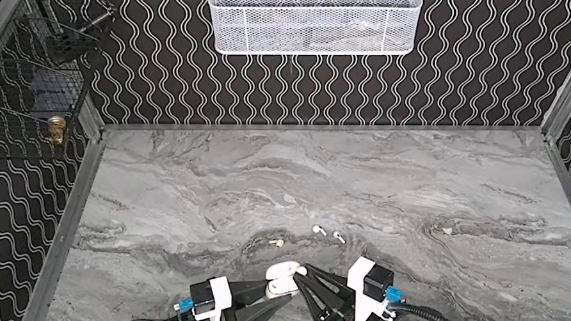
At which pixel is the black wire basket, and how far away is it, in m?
(32, 80), 0.927 m
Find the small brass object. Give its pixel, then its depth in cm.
(56, 122), 83.6 cm
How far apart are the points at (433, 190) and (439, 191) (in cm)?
1.3
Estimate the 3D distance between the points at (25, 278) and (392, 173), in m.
0.83
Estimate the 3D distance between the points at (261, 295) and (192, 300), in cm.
13.7
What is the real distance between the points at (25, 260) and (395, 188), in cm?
80.7
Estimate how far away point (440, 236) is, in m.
1.03
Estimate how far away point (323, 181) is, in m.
1.12
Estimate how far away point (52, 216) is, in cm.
108.0
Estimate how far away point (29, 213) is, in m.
0.98
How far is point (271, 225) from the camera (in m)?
1.04
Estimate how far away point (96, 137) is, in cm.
125.4
